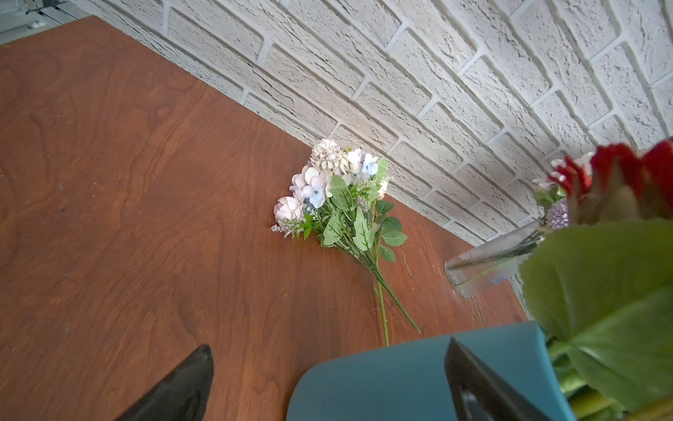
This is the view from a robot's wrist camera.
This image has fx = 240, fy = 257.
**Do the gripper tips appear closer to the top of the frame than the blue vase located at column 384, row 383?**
Yes.

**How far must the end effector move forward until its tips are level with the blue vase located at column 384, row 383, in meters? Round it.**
Around 0.03 meters to go.

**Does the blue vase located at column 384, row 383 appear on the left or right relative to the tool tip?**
I'd say right.

